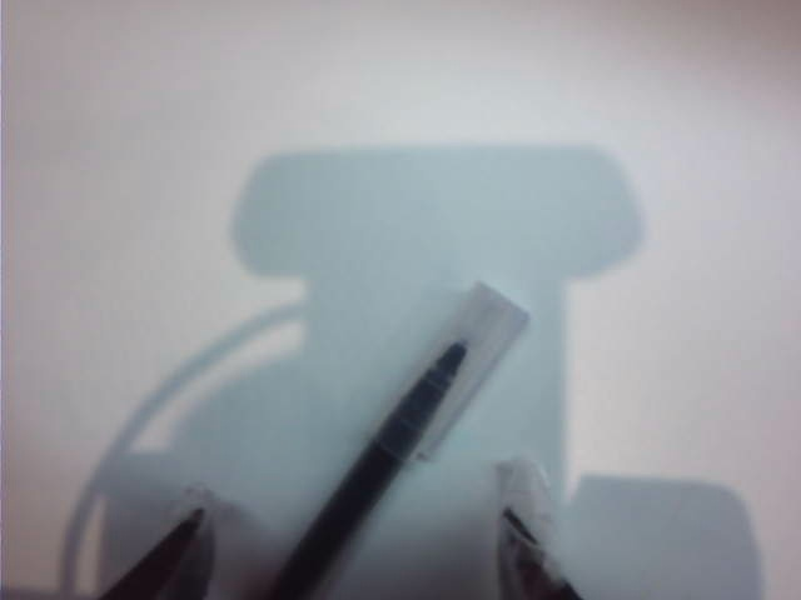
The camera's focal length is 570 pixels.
Operator: how far is the pen located at (382,459) in front of gripper along the direction its pointing
Robot: 1.9 centimeters.
Operator: For the pen located at (382,459), what's the left/right correction for the gripper?
Robot: 0.3 centimeters to the right.
